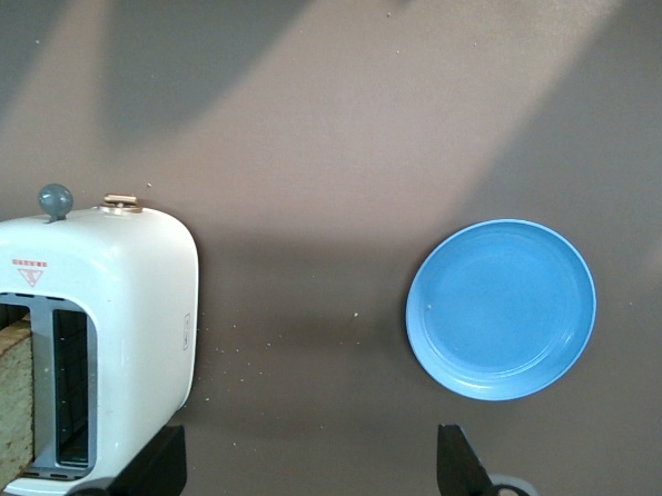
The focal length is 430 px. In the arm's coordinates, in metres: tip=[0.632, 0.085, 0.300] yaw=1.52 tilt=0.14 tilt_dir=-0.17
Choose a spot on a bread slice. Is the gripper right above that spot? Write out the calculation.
Bread slice: at (6, 353)
Going straight down, the gripper lands at: (334, 265)
Offset right in the image ≈ -0.218 m
Offset up in the image ≈ -0.017 m
Image right, in the arm's axes = (cos(yaw), sin(yaw)) = (cos(1.52), sin(1.52)) = (0.051, 0.999)
Image up, in the arm's axes = (-sin(yaw), cos(yaw)) = (-0.999, 0.051)
Move = offset right × image right + offset up × image up = -0.218 × (0.051, 0.999) + (-0.017) × (-0.999, 0.051) = (0.006, -0.219) m
New position = tip + move = (0.632, 0.085) + (0.006, -0.219) = (0.638, -0.134) m
Length of the move = √(0.006² + (-0.219)²) = 0.219 m
Lined up (within 0.02 m)? 0.219 ≥ 0.02, so no
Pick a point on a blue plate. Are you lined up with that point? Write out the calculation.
Blue plate: at (500, 314)
Going straight down, the gripper lands at: (334, 265)
Offset right in the image ≈ 0.180 m
Offset up in the image ≈ -0.057 m
Image right, in the arm's axes = (cos(yaw), sin(yaw)) = (cos(1.52), sin(1.52)) = (0.051, 0.999)
Image up, in the arm's axes = (-sin(yaw), cos(yaw)) = (-0.999, 0.051)
Move = offset right × image right + offset up × image up = 0.180 × (0.051, 0.999) + (-0.057) × (-0.999, 0.051) = (0.066, 0.177) m
New position = tip + move = (0.632, 0.085) + (0.066, 0.177) = (0.698, 0.262) m
Length of the move = √(0.066² + 0.177²) = 0.189 m
Lined up (within 0.02 m)? 0.189 ≥ 0.02, so no
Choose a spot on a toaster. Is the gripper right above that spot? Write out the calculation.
Toaster: at (102, 277)
Going straight down, the gripper lands at: (334, 265)
Offset right in the image ≈ -0.159 m
Offset up in the image ≈ 0.029 m, ignoring height (the point only appears below the landing spot because of the viewpoint)
Image right, in the arm's axes = (cos(yaw), sin(yaw)) = (cos(1.52), sin(1.52)) = (0.051, 0.999)
Image up, in the arm's axes = (-sin(yaw), cos(yaw)) = (-0.999, 0.051)
Move = offset right × image right + offset up × image up = -0.159 × (0.051, 0.999) + 0.029 × (-0.999, 0.051) = (-0.037, -0.157) m
New position = tip + move = (0.632, 0.085) + (-0.037, -0.157) = (0.595, -0.072) m
Length of the move = √((-0.037)² + (-0.157)²) = 0.161 m
Lined up (within 0.02 m)? 0.161 ≥ 0.02, so no
